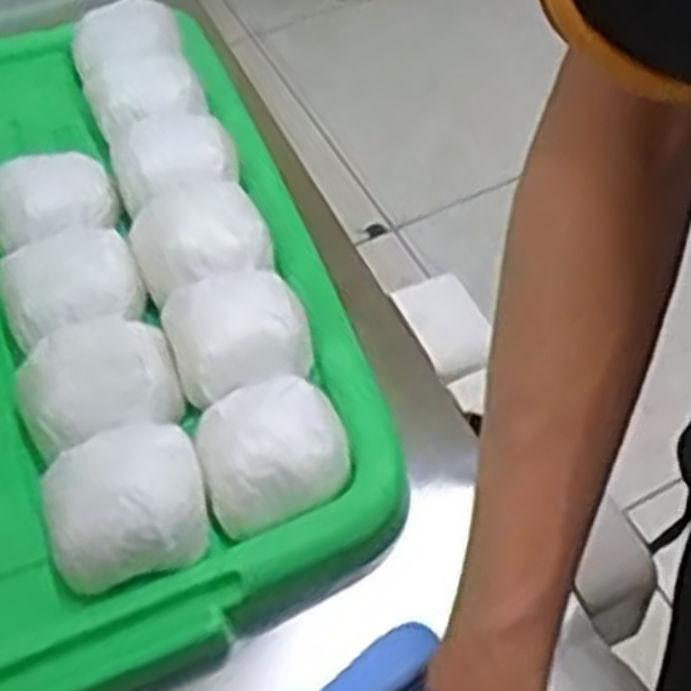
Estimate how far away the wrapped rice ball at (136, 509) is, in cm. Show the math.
Opposite edges: (46, 532), (203, 481)
True size ≈ 8.6 cm
Apparent size = sqrt((203 - 46)^2 + (532 - 481)^2) = 165 px
Focal length ≈ 1130 px
Distance = focal length * true size / apparent size = 1130 * 8.6 / 165 = 58.9 cm
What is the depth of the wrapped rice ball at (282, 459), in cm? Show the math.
Opposite edges: (205, 487), (344, 426)
True size ≈ 8.3 cm
Apparent size = sqrt((344 - 205)^2 + (487 - 426)^2) = 152 px
Distance = focal length * true size / apparent size = 1130 * 8.3 / 152 = 61.7 cm
